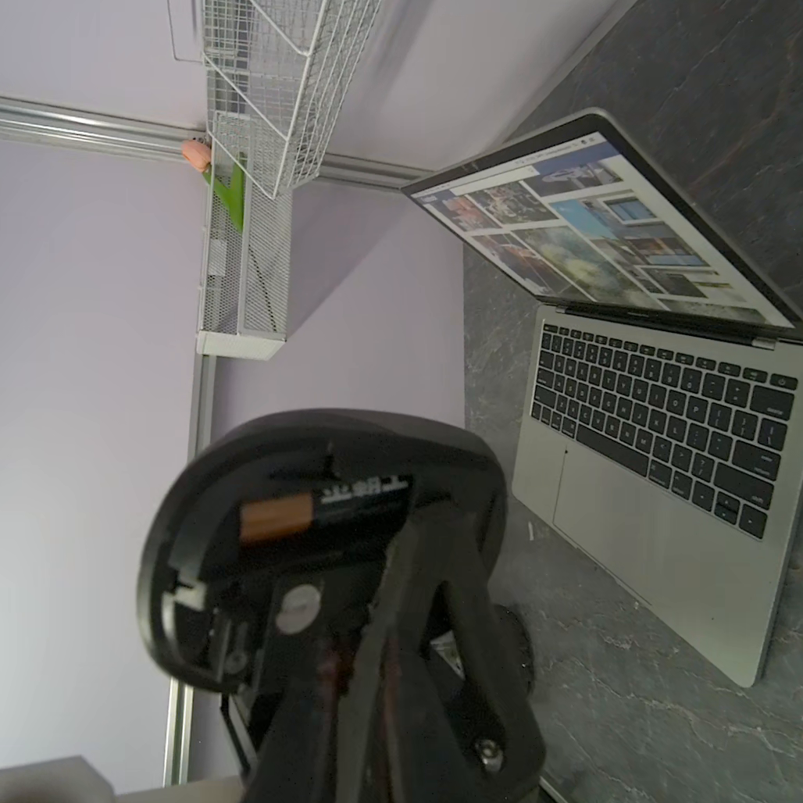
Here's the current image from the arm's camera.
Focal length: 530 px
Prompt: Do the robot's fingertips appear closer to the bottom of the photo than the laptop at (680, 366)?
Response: Yes.

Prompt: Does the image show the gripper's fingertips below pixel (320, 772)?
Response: No.

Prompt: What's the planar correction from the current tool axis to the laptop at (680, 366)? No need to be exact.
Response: Right: 251 mm, then down: 94 mm.

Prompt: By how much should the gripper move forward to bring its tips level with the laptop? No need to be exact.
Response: Roughly 307 mm.

